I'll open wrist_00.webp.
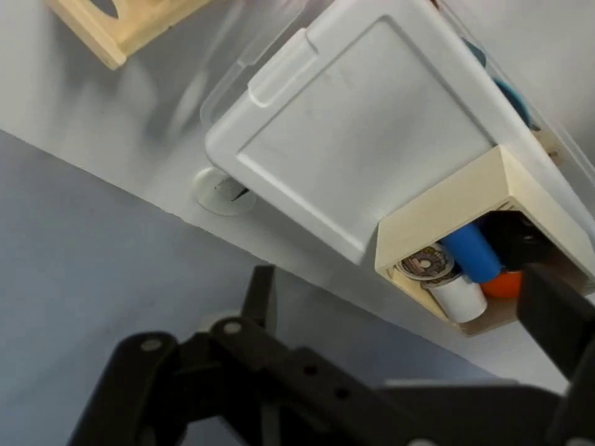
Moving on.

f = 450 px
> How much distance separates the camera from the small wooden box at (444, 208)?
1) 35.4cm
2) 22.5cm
1)
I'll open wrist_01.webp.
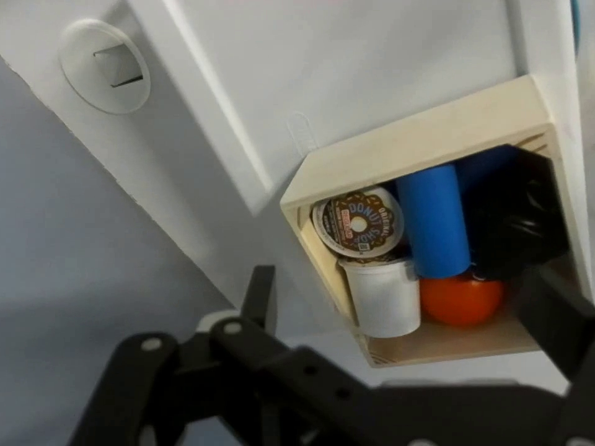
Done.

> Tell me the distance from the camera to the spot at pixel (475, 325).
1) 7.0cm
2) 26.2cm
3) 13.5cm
2)
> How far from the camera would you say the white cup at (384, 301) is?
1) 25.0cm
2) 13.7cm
1)
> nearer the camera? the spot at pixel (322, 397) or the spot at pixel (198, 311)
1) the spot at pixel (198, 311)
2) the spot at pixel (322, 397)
2)
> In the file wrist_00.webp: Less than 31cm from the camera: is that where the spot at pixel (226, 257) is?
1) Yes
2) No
2)
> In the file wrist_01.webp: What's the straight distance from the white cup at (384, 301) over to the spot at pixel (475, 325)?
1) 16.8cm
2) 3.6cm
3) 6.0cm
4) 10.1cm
3)
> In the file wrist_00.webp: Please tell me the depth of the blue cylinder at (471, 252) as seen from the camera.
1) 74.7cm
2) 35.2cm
2)
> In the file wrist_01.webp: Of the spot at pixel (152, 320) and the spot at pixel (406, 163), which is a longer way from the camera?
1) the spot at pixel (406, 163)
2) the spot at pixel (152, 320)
2)
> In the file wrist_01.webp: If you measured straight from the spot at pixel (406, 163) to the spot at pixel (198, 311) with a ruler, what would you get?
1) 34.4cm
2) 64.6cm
1)
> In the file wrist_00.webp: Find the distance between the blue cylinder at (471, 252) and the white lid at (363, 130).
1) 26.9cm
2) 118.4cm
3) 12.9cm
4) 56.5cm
3)
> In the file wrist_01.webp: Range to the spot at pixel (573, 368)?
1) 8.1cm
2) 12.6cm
2)
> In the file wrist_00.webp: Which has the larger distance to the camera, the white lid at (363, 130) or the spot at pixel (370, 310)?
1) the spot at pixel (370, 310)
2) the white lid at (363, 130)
1)
